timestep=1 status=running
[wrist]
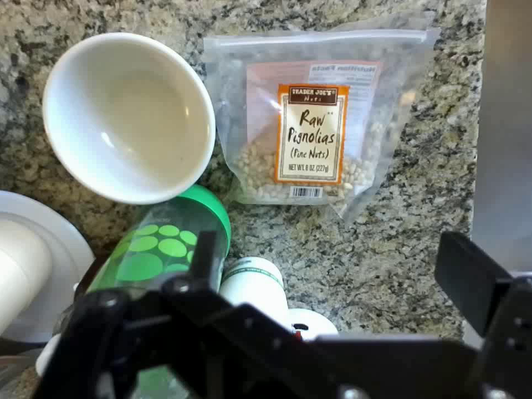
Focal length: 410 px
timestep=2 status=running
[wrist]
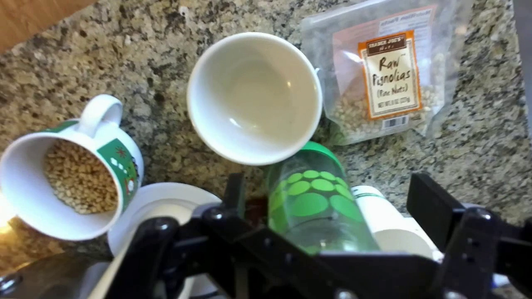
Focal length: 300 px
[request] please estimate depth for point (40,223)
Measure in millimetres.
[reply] about 331 mm
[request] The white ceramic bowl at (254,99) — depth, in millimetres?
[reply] about 349 mm
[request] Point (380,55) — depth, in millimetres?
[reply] about 312 mm
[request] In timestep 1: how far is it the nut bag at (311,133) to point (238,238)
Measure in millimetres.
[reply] about 140 mm
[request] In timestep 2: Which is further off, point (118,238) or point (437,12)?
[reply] point (118,238)
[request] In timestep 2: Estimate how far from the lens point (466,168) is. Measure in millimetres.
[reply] about 393 mm
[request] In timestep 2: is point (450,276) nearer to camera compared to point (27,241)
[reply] yes
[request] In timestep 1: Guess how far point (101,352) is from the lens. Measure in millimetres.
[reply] about 87 mm
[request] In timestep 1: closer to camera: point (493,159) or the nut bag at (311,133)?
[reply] the nut bag at (311,133)
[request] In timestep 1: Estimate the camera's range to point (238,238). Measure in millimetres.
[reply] about 416 mm
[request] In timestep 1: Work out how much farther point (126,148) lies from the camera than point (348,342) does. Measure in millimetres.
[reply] about 268 mm
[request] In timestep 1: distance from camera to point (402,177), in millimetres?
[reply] about 387 mm
